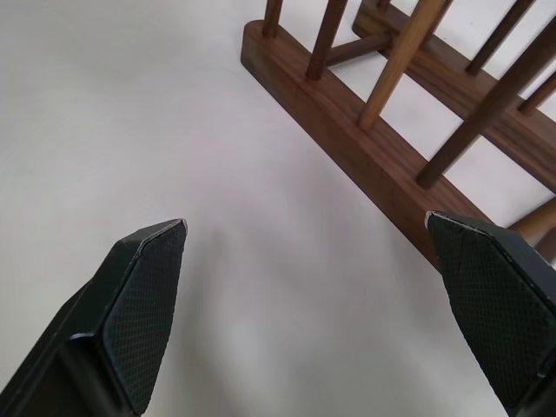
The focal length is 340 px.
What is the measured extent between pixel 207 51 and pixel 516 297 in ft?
0.616

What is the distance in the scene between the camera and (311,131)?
0.171m

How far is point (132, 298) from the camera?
0.066 meters

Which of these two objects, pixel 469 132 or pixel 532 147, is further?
pixel 532 147

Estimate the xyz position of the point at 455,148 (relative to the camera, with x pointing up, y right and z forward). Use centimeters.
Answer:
(2.3, 6.8, 12.7)

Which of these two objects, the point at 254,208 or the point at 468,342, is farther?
the point at 254,208

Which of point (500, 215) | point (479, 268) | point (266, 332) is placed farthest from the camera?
point (500, 215)

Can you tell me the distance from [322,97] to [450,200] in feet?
0.243

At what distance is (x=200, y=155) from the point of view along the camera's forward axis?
0.152m

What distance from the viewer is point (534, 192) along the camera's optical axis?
0.179m

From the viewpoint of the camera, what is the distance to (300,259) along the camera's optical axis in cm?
13.2

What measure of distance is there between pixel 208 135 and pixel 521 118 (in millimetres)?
169

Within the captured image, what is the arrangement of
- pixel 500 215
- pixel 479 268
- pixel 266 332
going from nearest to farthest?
pixel 479 268
pixel 266 332
pixel 500 215

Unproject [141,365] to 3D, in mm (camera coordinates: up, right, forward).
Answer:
(-31, -26, 68)

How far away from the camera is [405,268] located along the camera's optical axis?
139 mm

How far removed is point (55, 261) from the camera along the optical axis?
116 millimetres

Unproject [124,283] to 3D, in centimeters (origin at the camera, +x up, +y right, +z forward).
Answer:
(-1.4, -2.8, 6.4)

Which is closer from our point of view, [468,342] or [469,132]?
[468,342]

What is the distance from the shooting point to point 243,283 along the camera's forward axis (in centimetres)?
12.3

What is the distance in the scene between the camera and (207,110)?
0.555ft

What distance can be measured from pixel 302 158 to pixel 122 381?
0.405ft

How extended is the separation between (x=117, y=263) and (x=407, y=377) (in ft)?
0.304

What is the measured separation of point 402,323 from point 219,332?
0.064m
